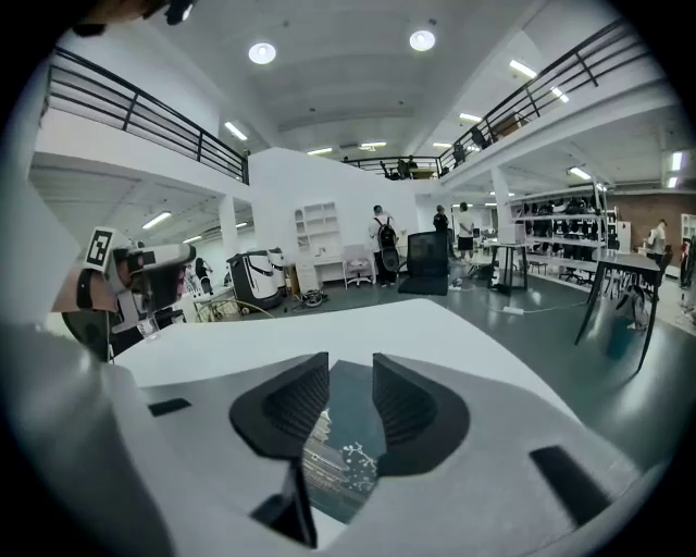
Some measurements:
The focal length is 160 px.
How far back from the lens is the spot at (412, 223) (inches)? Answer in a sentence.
The camera is separated from the spot at (412, 223) by 143.9 in.
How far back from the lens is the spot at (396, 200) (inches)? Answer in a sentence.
The camera is separated from the spot at (396, 200) by 140.7 in.
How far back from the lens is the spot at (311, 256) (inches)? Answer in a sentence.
The camera is separated from the spot at (311, 256) by 146.5 in.
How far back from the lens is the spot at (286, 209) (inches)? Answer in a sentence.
The camera is separated from the spot at (286, 209) by 140.3 in.
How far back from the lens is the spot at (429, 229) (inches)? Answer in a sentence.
The camera is separated from the spot at (429, 229) by 236.1 in.
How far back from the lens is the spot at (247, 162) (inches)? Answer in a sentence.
The camera is separated from the spot at (247, 162) by 134.4 in.
